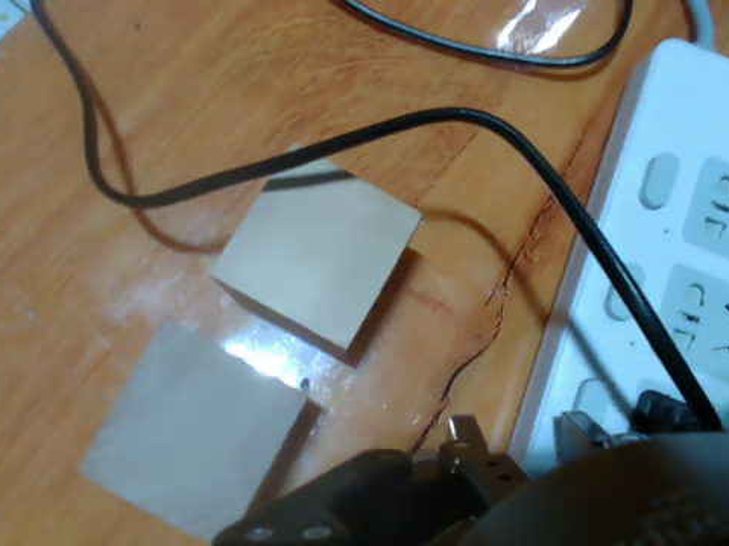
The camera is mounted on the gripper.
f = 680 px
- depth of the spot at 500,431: 0.259 meters
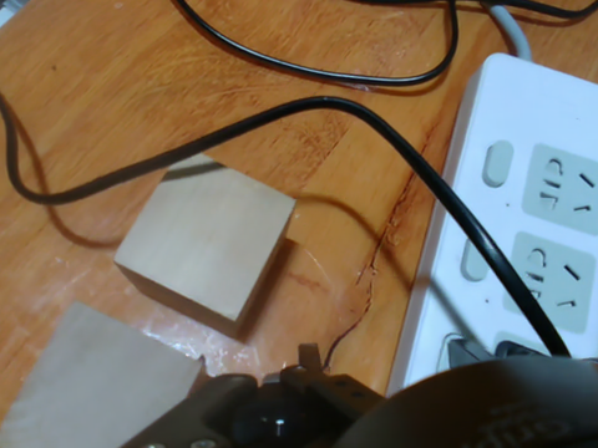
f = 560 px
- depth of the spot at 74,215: 0.247 meters
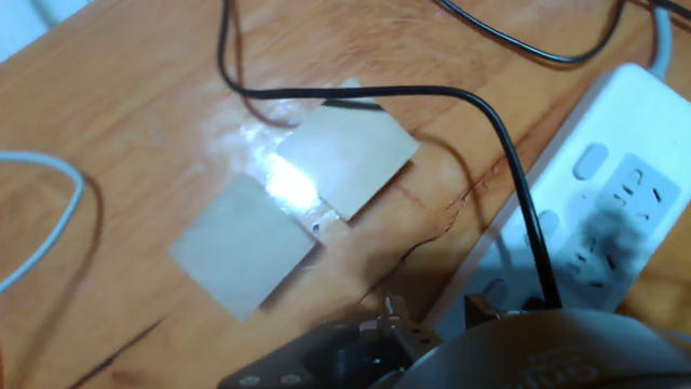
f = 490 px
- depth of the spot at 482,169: 0.279 meters
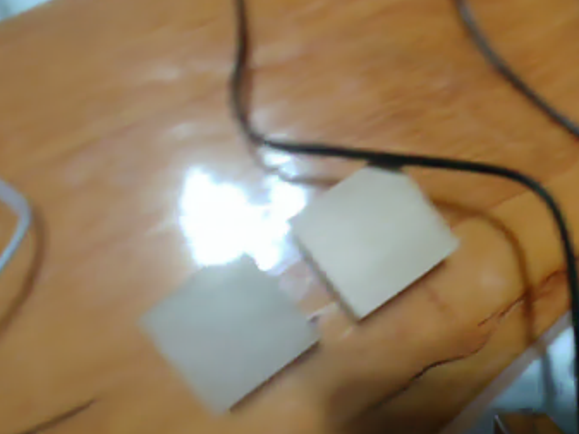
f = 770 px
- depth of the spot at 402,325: 0.342 meters
